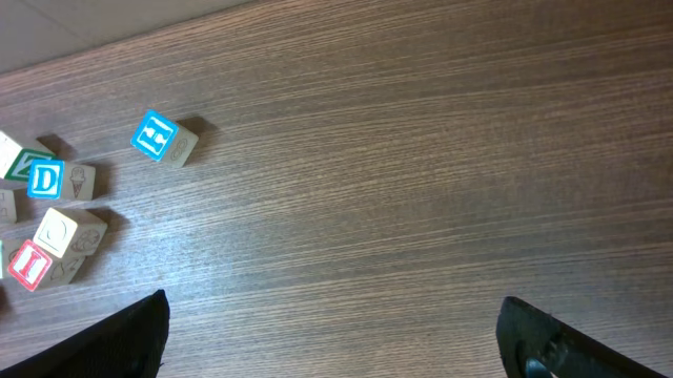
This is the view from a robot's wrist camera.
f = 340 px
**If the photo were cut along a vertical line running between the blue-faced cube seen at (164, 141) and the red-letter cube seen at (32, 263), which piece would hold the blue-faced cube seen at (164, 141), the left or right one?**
Right

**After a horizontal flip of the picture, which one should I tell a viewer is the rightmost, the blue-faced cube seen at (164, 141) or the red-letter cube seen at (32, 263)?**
The red-letter cube

